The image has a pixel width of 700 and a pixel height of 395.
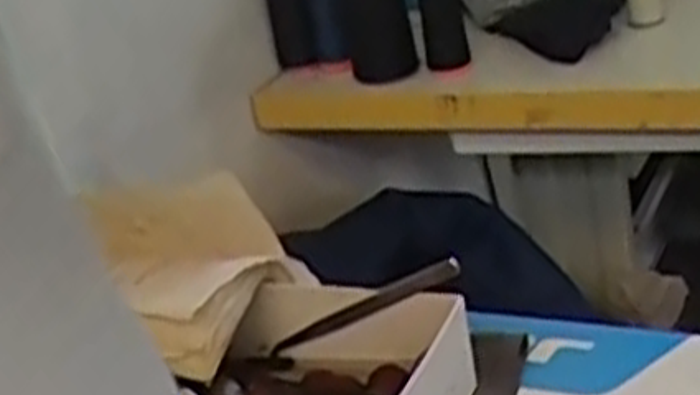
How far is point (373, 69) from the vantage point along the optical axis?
107.9 cm

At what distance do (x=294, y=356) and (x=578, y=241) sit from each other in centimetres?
67.1

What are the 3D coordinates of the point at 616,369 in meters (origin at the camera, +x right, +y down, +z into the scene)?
(0.140, 0.091, 0.610)

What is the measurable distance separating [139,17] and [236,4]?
0.131 metres

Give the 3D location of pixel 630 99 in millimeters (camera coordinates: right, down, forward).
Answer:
(223, -78, 925)

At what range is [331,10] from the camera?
1082 millimetres

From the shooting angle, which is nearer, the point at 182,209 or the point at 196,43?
the point at 182,209

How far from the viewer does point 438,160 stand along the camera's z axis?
124.5 cm

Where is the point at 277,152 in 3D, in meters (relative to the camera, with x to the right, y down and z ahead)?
(-0.071, -0.045, 1.164)

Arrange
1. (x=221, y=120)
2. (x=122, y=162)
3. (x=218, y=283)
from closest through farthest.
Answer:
(x=218, y=283) → (x=122, y=162) → (x=221, y=120)

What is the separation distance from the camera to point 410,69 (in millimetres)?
1062

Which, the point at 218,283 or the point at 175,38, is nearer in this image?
the point at 218,283

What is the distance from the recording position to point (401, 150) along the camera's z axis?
4.105 ft

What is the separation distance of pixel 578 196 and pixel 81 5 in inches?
23.17

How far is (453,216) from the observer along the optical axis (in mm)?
1162

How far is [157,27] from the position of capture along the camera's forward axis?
996 mm

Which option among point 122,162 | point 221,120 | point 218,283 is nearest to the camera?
point 218,283

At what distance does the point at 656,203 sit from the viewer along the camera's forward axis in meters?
1.746

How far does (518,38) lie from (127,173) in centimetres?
38.8

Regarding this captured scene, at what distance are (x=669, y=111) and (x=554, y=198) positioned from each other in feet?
1.239

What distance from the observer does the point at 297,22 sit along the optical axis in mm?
1107

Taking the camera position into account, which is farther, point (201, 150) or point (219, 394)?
point (201, 150)

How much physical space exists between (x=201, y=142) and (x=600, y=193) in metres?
0.469
